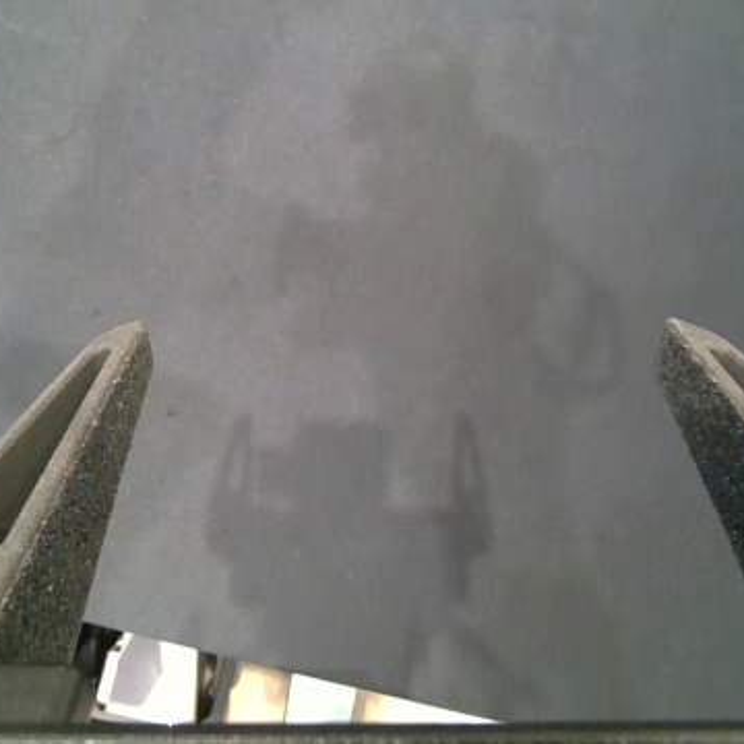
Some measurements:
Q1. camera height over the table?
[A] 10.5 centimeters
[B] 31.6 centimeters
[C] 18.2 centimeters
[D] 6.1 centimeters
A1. B

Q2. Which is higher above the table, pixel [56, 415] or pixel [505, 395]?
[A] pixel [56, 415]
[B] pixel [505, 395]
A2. A

